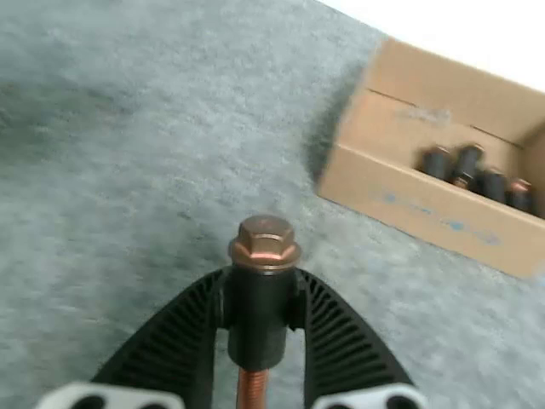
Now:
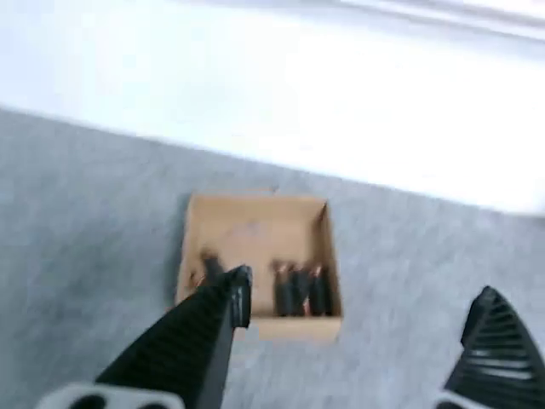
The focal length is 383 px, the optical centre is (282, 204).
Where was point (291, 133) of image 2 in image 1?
[515, 33]
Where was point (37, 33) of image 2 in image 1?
out of view
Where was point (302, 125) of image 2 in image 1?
[538, 24]
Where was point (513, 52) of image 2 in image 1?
out of view
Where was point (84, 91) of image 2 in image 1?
out of view
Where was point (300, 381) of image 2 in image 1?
[467, 310]
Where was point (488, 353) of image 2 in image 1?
on the gripper
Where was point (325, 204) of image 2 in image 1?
out of view
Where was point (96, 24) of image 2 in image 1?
out of view
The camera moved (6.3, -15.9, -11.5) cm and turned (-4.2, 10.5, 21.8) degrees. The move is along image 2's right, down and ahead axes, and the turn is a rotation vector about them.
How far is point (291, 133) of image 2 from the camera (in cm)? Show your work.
In image 1: (515, 33)
Lens distortion: small
With the camera's turn undone = (515, 33) rotated by (4.2, -10.5, -21.8) degrees = (357, -48)
Disparity in y = -48 - 133 = -181 px
Pixels from centre = -48 - 204 = -252 px
Depth = (focal length * move down - pixels from centre * move ahead) / disparity = (383 * (-15.9) - (-252) * (-11.5)) / (-181) = (-6089.7 - 2898) / (-181) = -8987.7 / (-181) = 49.7 cm
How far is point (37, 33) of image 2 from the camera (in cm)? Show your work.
In image 1: out of view, so can't triangulate
Depth by eye ~ 45.4 cm
